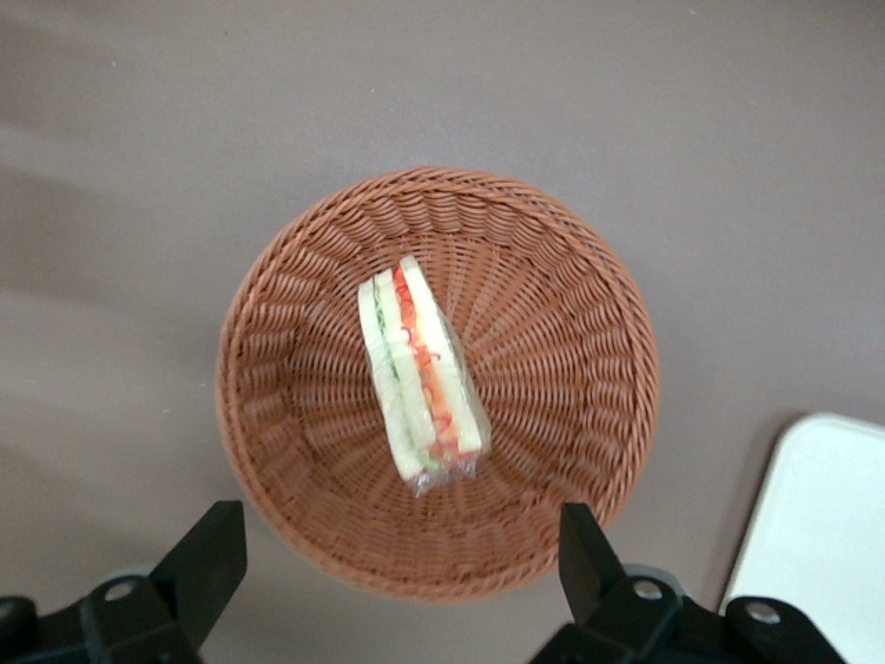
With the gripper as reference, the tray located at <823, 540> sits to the right.
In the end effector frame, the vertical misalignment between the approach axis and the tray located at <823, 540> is 15 cm down.
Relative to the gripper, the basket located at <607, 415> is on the right.
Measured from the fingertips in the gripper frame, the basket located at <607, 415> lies 13 cm right, 4 cm down and 21 cm forward.
